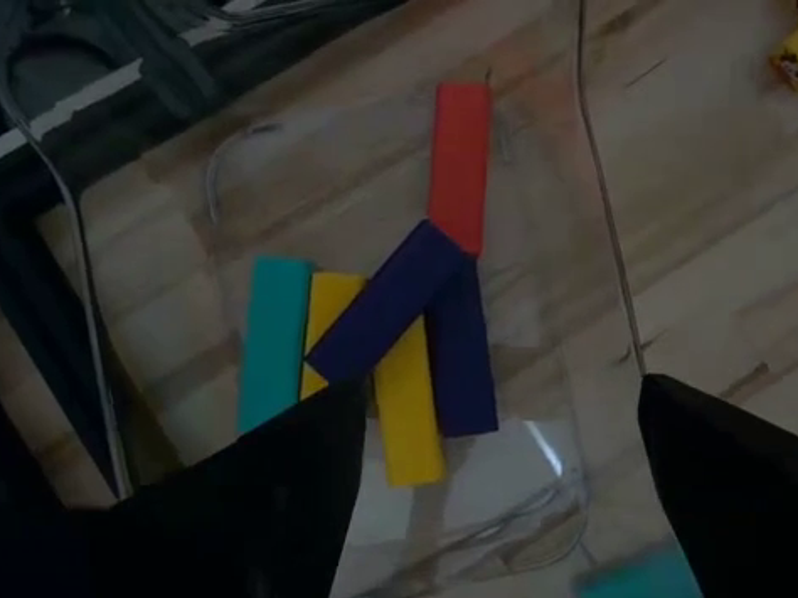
hand lined up w/ the red block at pixel x=465, y=100 to within 0.03 m?
Answer: no
gripper axis vs the blue block at pixel x=361, y=337: inside 0.031 m?
Answer: no
Compute the distance along the gripper's forward axis from the finger tips to the red block at pixel x=465, y=100. [m]
Answer: 0.160 m
Along the gripper's pointing direction, would the blue block at pixel x=361, y=337 lie beyond a 0.25 m advance?
Answer: no
